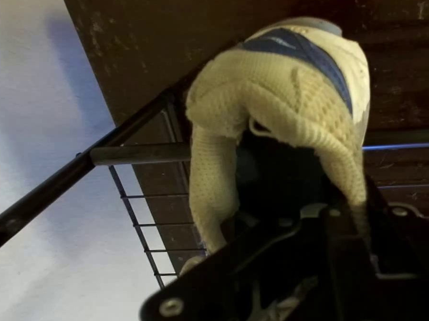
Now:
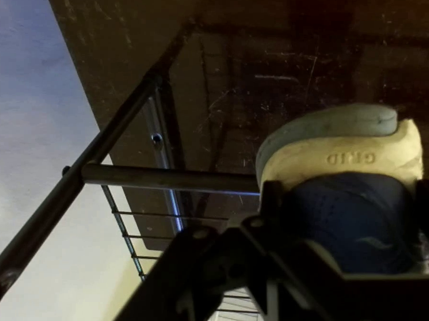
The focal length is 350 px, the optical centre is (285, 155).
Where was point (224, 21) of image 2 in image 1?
[220, 33]
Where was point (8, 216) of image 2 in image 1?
[60, 266]
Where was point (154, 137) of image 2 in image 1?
hidden
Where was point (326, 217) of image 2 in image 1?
moved
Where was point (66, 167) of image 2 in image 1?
[79, 154]
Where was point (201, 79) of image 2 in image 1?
hidden
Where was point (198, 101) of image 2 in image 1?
hidden
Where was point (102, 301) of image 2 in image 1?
out of view
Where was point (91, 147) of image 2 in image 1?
[103, 139]
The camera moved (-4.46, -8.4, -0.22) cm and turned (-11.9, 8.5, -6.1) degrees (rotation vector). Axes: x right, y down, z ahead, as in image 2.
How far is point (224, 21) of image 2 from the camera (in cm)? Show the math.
Same point in image 1: (220, 33)
Lens distortion: small
With the camera's turn undone = (220, 33) rotated by (11.9, -8.5, 6.1) degrees = (174, -74)
Parallax in y = -74 − 21 = -95 px
Pixels from centre = -74 − 155 = -229 px
Depth = (focal length × move down − pixels from centre × move ahead) / parallax = (350 × (-8.4) − (-229) × (-0.22)) / (-95) = (-2940 − 50.38) / (-95) = -2990.38 / (-95) = 31.5 cm
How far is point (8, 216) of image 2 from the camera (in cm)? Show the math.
Same point in image 1: (60, 266)
Lens distortion: small
With the camera's turn undone = (60, 266) rotated by (11.9, -8.5, 6.1) degrees = (-19, 169)
Parallax in y = 169 − 216 = -47 px
Pixels from centre = 169 − 155 = 14 px
Depth = (focal length × move down − pixels from centre × move ahead) / parallax = (350 × (-8.4) − 14 × (-0.22)) / (-47) = (-2940 − (-3.08)) / (-47) = -2936.92 / (-47) = 62.5 cm
